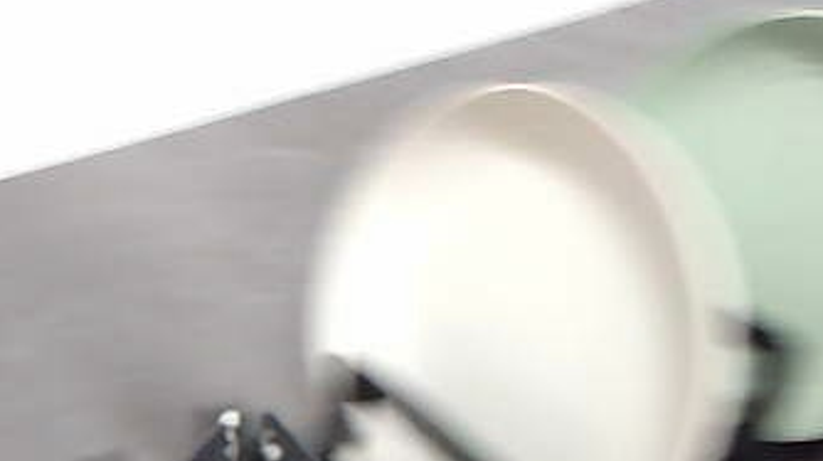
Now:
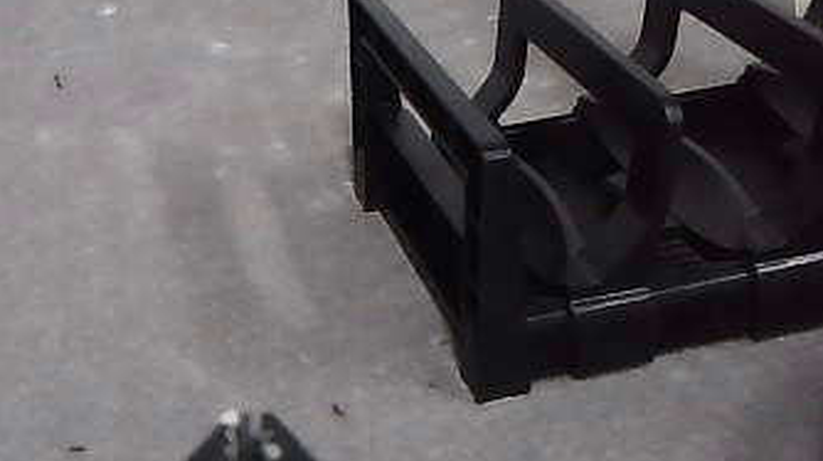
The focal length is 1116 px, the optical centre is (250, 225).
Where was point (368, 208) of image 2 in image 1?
out of view
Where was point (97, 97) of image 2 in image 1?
out of view
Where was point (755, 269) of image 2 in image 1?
out of view
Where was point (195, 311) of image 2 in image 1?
out of view
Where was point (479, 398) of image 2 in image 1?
out of view
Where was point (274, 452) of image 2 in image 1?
on the gripper
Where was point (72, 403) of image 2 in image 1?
out of view
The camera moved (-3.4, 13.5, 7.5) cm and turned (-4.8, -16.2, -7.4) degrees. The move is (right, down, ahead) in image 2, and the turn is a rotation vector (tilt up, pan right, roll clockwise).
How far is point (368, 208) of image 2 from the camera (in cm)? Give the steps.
In image 1: out of view, so can't triangulate
Depth by eye ≈ 40.1 cm
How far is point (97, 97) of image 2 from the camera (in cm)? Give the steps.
In image 1: out of view, so can't triangulate
Depth by eye ≈ 50.1 cm
